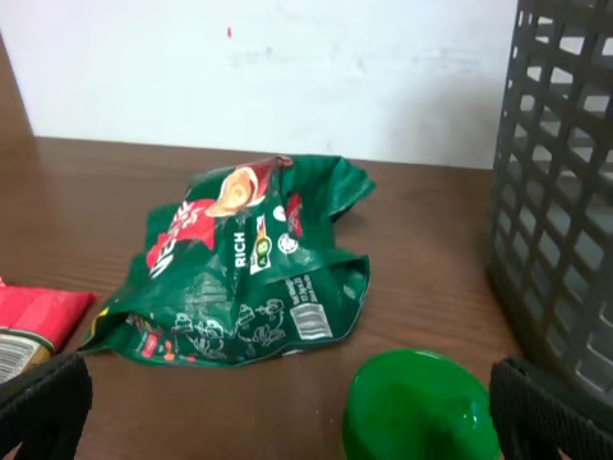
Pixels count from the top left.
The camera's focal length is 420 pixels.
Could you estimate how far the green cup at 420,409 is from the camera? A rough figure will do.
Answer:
~0.19 metres
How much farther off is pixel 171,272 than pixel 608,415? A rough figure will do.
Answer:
~0.22 metres
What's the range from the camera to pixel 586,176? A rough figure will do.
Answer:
~0.22 metres
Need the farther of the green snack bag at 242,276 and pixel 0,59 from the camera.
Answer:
Pixel 0,59
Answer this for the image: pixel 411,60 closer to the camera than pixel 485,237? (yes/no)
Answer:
No
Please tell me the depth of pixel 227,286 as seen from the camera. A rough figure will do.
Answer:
~0.27 metres
